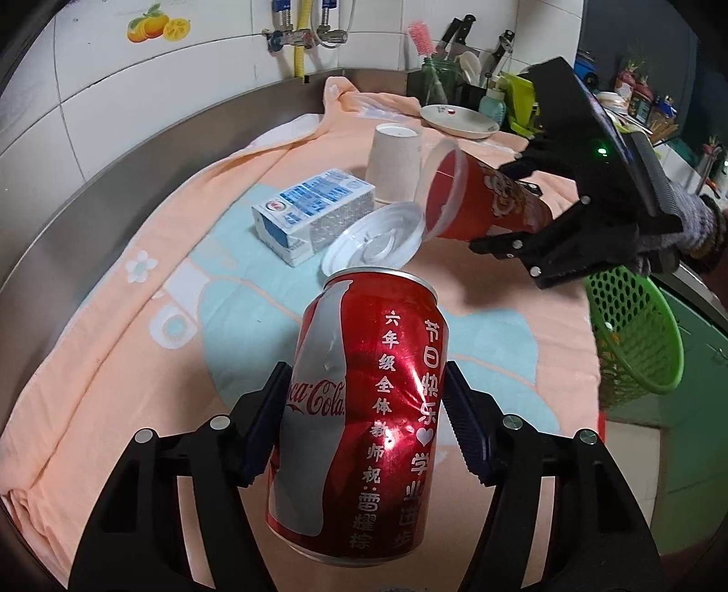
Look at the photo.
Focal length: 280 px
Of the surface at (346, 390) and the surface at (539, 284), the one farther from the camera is the surface at (539, 284).
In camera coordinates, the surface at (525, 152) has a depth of 0.199 meters.
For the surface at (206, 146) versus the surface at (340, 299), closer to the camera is the surface at (340, 299).
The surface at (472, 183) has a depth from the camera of 0.178 meters.
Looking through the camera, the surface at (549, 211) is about 0.208 meters away.
